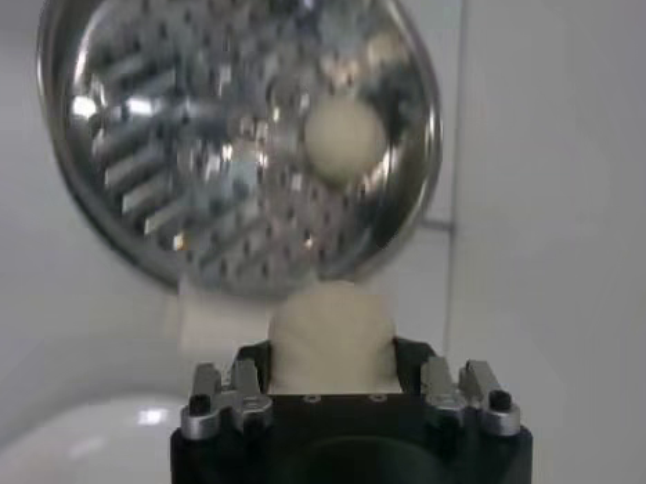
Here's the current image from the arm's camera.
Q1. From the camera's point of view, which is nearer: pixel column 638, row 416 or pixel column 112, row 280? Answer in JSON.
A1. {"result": "pixel column 638, row 416"}

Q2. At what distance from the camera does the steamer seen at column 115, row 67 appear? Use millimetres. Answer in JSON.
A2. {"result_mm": 328}

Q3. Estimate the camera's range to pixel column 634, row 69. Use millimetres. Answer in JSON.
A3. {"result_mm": 472}

